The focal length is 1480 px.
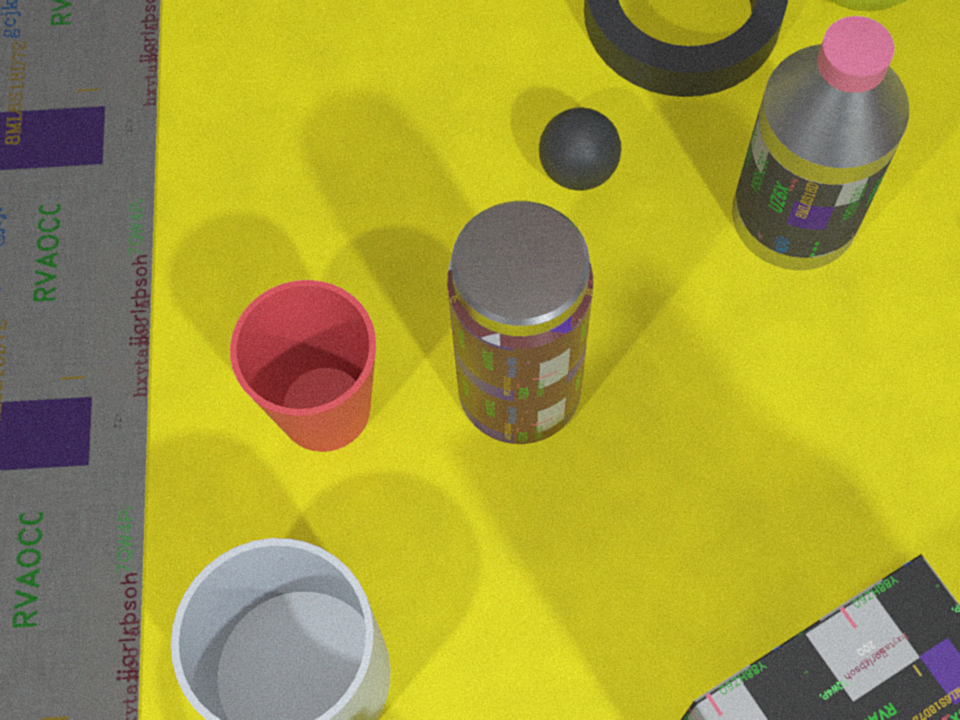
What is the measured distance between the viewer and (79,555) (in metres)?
1.33

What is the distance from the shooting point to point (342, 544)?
71.0 cm

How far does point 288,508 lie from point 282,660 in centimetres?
7.4

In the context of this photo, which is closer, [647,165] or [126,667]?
[647,165]

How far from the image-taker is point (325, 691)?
681mm

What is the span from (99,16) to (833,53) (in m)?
1.10

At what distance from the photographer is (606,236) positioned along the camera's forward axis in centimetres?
76.8

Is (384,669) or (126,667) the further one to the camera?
(126,667)

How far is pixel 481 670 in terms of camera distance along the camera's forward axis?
0.69m

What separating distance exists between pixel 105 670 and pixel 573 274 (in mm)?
846

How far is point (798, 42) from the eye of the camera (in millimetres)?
810

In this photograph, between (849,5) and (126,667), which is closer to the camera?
(849,5)

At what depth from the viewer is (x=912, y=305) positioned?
29.53 inches

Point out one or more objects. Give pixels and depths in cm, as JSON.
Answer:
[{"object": "ball", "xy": [580, 149], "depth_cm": 74.2}, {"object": "cup", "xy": [308, 361], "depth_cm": 73.2}]

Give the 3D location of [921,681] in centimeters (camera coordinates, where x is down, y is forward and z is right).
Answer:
(11.1, 50.9, 15.2)

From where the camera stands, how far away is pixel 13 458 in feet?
4.50

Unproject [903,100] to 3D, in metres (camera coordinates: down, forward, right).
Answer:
(-0.116, 0.664, 0.190)

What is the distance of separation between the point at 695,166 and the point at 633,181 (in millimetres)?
34
